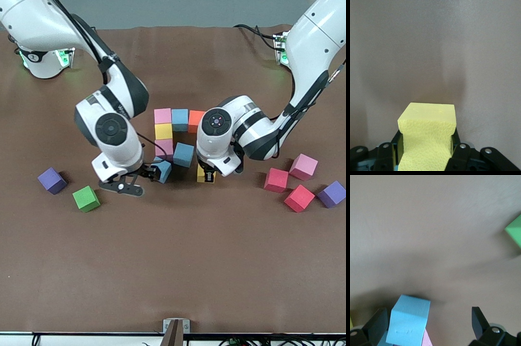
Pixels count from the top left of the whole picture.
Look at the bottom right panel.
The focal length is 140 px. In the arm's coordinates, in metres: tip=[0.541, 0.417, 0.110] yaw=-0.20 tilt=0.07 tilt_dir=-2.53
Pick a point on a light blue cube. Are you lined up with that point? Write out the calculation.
Light blue cube: at (408, 320)
Where the gripper would land: (435, 279)
Error right in the picture ~ -0.039 m
Error up in the picture ~ -0.046 m
Picture right, in the arm's axes = (cos(yaw), sin(yaw)) = (cos(-0.20), sin(-0.20)) = (0.980, -0.199)
Picture up, in the arm's axes = (-sin(yaw), cos(yaw)) = (0.199, 0.980)
Move = error right * picture right + error up * picture up = -0.039 * (0.980, -0.199) + (-0.046) * (0.199, 0.980) = (-0.047, -0.037) m
Target = tip + move = (0.541, 0.417) + (-0.047, -0.037) = (0.494, 0.380) m
Distance to move = sqrt((-0.047)**2 + (-0.037)**2) = 0.060 m
Lined up (within 0.02 m)? 0.060 >= 0.02, so no
